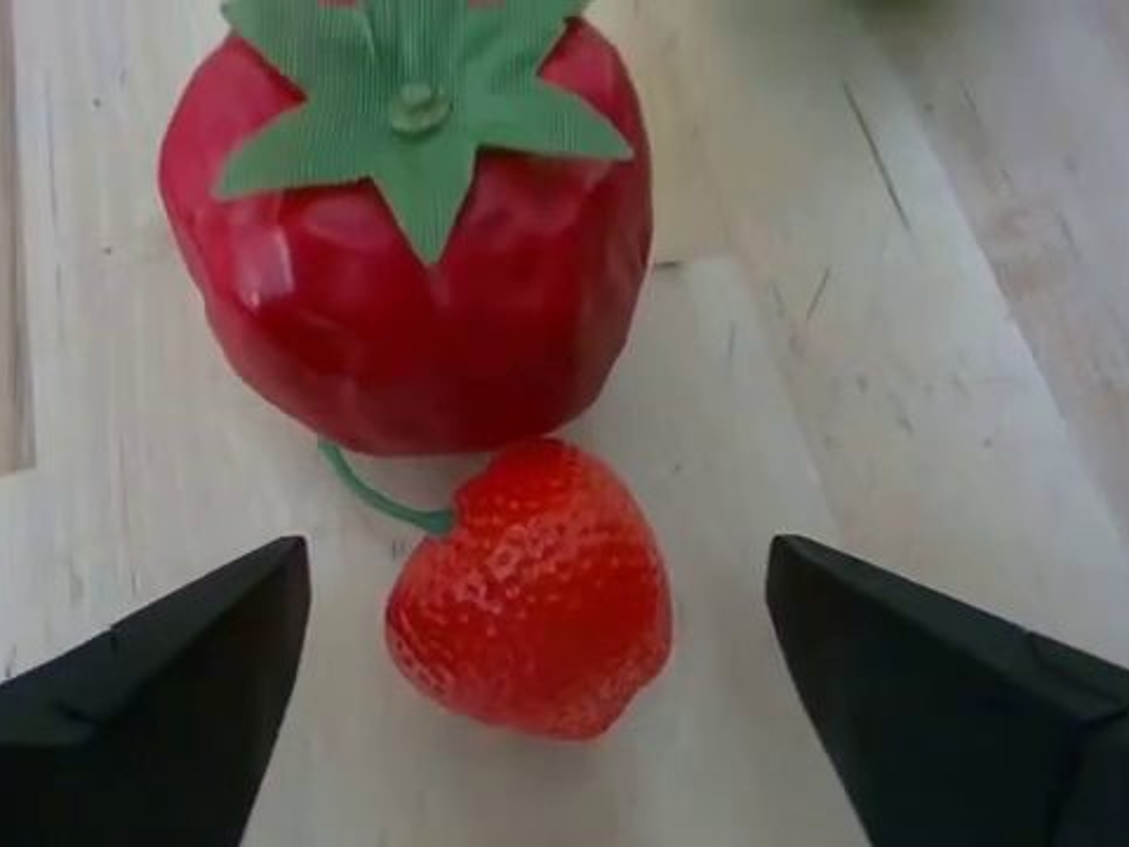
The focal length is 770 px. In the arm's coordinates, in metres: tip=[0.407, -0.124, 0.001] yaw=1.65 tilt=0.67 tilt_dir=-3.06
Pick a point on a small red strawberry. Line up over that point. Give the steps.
Small red strawberry: pixel (532, 589)
Spot straight below the gripper: (545, 564)
Error right in the image ≈ -0.002 m
Error up in the image ≈ -0.006 m
Image right, in the arm's axes = (cos(yaw), sin(yaw)) = (cos(1.65), sin(1.65)) = (-0.079, 0.997)
Image up, in the arm's axes = (-sin(yaw), cos(yaw)) = (-0.997, -0.079)
Move = error right × image right + error up × image up = -0.002 × (-0.079, 0.997) + (-0.006) × (-0.997, -0.079) = (0.006, -0.002) m
Goal = tip + move = (0.407, -0.124) + (0.006, -0.002) = (0.413, -0.126) m
Length of the move = √(0.006² + (-0.002)²) = 0.006 m
Lined up already (within 0.02 m)? 0.006 < 0.02, so yes
